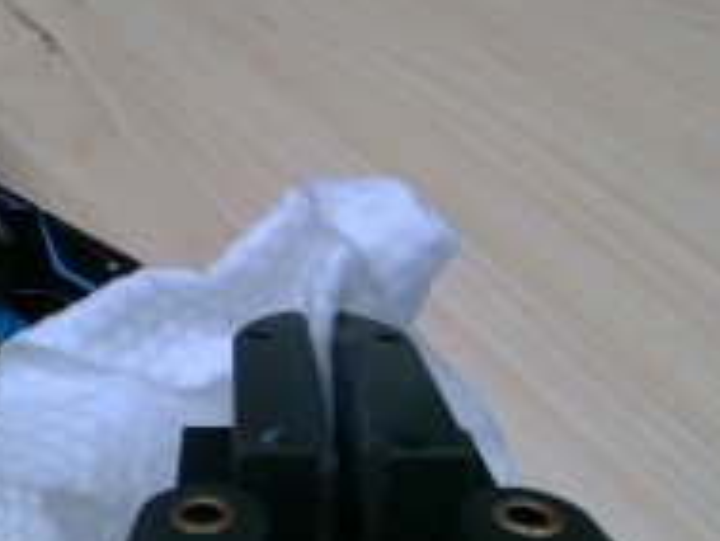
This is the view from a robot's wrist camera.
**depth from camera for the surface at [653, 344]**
9.0 inches

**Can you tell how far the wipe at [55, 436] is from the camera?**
4.0 inches

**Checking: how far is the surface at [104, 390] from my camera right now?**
4.0 inches

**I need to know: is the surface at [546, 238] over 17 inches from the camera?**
nope

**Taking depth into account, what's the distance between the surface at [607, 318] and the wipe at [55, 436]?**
6.7 inches

